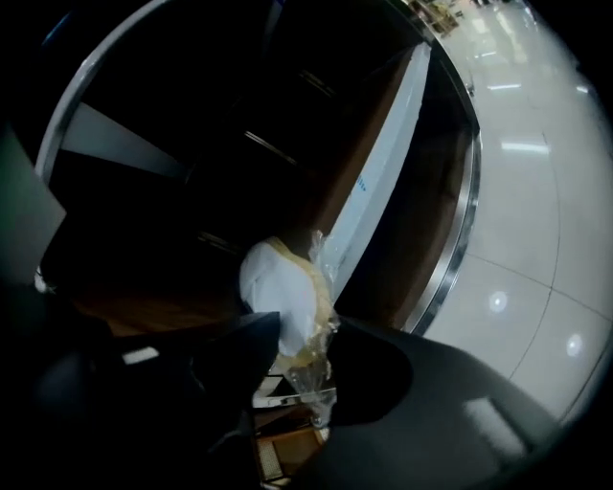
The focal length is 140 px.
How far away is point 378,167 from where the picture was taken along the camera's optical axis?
14.2 cm

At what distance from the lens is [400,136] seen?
14.3cm

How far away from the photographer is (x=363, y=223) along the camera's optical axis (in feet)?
0.49

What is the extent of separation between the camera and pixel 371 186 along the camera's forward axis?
0.14m

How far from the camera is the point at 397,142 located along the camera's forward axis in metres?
0.14

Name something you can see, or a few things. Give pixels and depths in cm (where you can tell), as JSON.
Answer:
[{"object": "slipper", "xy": [285, 302]}, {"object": "shelf", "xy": [407, 134], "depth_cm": 14.8}]

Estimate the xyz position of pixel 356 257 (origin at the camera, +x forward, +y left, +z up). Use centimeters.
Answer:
(15.9, -5.8, -1.6)

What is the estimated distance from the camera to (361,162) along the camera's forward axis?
15.5cm

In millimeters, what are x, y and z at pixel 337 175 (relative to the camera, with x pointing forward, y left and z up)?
(184, -43, 93)

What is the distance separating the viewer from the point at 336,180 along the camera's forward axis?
181 millimetres

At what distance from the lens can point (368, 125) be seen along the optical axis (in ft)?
0.55
